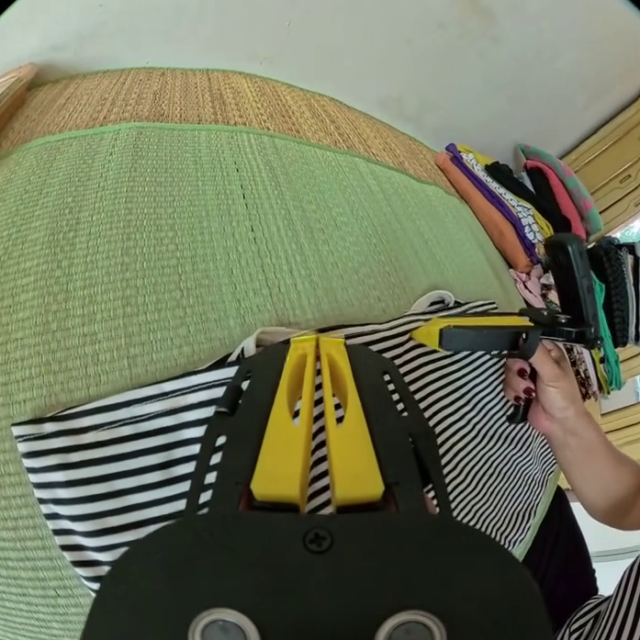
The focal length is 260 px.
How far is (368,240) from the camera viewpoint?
39.4 cm

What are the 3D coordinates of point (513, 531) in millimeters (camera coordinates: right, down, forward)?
(332, 344, 264)

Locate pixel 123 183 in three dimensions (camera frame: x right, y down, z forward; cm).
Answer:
(-23.8, -17.4, 23.8)

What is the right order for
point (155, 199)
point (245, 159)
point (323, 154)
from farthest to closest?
1. point (323, 154)
2. point (245, 159)
3. point (155, 199)

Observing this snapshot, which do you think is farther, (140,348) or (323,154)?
(323,154)

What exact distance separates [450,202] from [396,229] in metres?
0.409

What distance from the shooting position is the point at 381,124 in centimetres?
76.7

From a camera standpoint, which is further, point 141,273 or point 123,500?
point 141,273

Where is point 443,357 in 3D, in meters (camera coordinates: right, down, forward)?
(0.175, 0.051, 0.341)

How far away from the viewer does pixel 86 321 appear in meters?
0.174

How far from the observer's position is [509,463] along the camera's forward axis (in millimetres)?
332

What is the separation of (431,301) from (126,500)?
439 millimetres

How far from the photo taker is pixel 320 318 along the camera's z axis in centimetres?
28.9

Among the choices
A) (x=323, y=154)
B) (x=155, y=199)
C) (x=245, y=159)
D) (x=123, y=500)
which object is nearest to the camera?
(x=123, y=500)

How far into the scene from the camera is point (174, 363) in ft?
0.652

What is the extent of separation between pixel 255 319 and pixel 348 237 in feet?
0.661

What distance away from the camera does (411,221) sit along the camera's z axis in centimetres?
49.6

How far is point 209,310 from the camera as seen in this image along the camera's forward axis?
0.765ft

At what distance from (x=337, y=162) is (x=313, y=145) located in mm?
59

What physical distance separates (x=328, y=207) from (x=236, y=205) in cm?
14.4

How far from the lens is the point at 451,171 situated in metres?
0.824

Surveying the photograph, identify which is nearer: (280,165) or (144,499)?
(144,499)

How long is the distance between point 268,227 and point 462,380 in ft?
1.121
